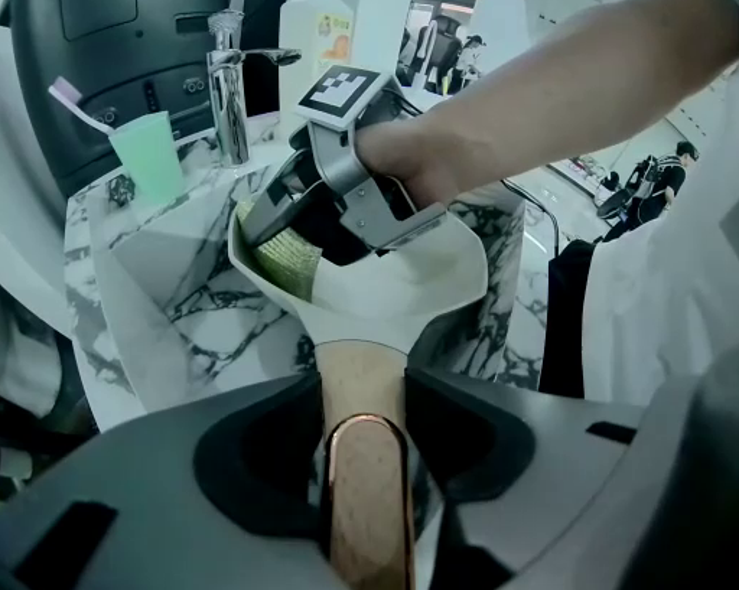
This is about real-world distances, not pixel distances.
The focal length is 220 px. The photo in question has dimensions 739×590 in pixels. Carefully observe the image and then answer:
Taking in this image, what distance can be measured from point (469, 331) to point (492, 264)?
99mm

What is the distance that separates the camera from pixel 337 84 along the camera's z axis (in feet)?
0.402

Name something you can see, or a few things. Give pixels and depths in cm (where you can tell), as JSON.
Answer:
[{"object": "green cup", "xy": [150, 155]}, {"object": "pan", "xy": [393, 292], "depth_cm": 31.3}, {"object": "toothbrush", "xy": [68, 100]}]

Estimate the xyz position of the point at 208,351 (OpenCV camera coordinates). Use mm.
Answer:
(-201, 76, 236)

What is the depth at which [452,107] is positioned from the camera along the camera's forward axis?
0.116 metres

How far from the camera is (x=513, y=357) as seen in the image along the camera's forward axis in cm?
11.7

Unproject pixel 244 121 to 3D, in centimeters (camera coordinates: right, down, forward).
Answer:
(-16.2, -22.2, 20.5)

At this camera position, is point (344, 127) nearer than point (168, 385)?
Yes

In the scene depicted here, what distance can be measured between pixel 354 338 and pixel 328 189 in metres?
0.118

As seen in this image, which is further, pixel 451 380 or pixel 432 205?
pixel 432 205

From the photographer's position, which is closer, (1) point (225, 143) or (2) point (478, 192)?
(1) point (225, 143)

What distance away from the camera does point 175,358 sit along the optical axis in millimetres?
218

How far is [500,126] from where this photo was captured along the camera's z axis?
115mm

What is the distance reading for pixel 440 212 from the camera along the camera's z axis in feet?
0.444

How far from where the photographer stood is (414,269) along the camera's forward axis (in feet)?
1.088

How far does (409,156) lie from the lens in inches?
5.23

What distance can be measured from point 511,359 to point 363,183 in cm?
15.0

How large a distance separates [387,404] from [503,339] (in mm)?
82
